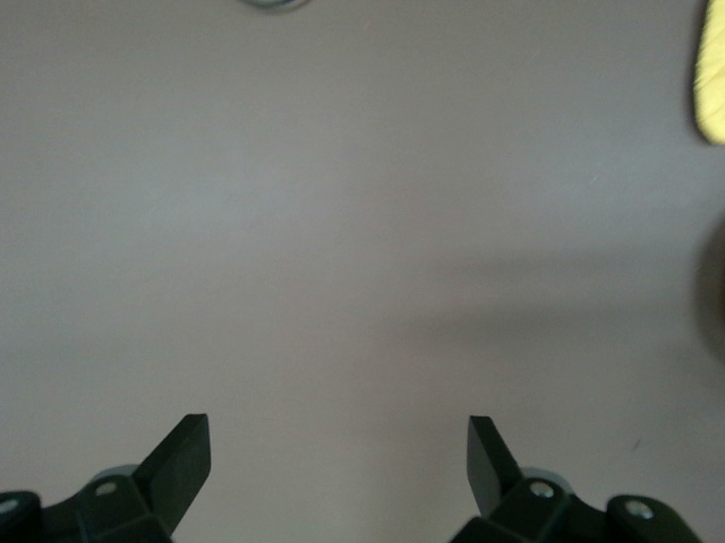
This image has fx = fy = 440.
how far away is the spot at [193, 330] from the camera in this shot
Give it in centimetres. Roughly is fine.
Depth: 61 centimetres.
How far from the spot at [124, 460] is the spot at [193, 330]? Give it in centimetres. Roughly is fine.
About 22 centimetres, straight-line.
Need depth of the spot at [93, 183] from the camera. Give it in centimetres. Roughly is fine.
Its depth is about 59 centimetres.
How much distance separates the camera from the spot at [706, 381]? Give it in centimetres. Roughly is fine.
That's 61 centimetres.
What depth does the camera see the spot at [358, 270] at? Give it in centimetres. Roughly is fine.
Estimated at 60 centimetres.
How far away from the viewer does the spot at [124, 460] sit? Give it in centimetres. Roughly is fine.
Approximately 63 centimetres.
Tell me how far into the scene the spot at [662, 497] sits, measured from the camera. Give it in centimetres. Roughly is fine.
It's 63 centimetres away.
